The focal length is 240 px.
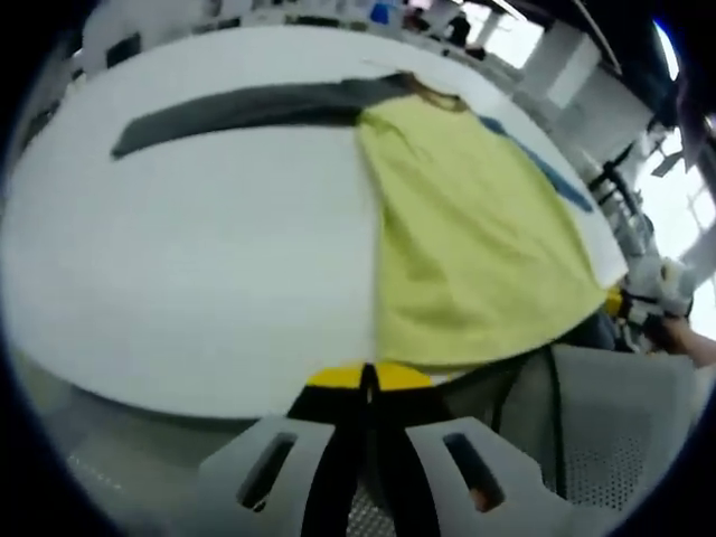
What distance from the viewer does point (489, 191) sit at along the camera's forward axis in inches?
9.22

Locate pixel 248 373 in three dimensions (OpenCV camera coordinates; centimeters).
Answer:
(-6.2, 5.8, 10.3)

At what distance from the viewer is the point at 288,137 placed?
0.636ft

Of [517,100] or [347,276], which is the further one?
[517,100]

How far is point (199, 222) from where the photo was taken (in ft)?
0.43

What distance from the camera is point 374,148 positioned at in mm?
206

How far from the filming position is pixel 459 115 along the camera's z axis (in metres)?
0.33

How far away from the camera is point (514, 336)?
155 millimetres

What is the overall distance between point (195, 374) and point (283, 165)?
164 mm

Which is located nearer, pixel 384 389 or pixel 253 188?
pixel 384 389

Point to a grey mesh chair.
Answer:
(604, 436)

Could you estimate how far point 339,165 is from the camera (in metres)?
0.19

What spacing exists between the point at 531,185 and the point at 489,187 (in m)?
0.14

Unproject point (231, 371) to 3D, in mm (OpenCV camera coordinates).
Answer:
(-72, 58, 100)

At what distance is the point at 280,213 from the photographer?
0.15 meters

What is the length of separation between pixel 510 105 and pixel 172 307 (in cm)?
106.1

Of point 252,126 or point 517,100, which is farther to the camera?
point 517,100

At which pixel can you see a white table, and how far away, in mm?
[190, 257], 120 mm

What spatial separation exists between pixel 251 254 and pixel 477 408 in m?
0.18
